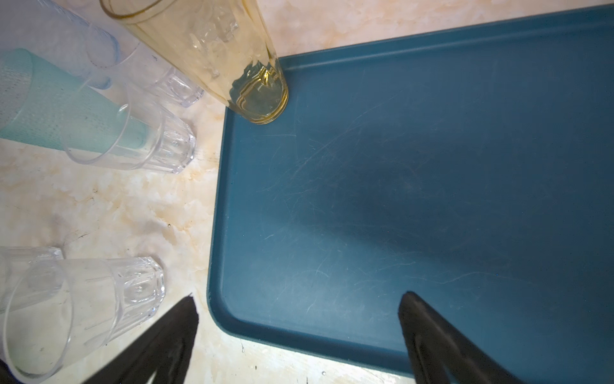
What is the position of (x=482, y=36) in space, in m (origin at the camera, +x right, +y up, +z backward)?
(0.166, 0.123, -0.194)

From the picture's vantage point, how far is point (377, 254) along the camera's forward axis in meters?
0.19

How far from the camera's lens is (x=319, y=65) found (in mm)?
232

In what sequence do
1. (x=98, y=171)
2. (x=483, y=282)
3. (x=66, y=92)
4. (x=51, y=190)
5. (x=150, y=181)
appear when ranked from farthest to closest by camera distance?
(x=51, y=190) > (x=98, y=171) > (x=150, y=181) > (x=66, y=92) > (x=483, y=282)

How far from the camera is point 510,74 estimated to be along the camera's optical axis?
18.3 cm

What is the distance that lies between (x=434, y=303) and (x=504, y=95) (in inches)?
6.77

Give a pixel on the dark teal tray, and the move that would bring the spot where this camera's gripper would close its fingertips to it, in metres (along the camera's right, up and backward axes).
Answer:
(432,166), offset (0.117, 0.063, -0.092)

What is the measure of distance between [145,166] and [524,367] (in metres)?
0.35

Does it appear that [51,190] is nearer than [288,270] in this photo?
No

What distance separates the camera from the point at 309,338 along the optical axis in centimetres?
19.3

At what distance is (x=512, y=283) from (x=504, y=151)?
0.10 m

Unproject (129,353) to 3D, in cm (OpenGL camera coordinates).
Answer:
(-5.1, -4.8, -6.5)

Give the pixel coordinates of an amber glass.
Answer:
(213, 50)

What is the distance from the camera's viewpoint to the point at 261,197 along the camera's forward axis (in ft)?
0.74

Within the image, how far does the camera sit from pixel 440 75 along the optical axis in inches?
7.77

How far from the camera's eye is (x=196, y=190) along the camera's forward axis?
256 millimetres

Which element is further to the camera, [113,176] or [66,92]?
[113,176]

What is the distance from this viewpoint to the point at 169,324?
0.252 feet

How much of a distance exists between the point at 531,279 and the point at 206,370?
11.51 inches
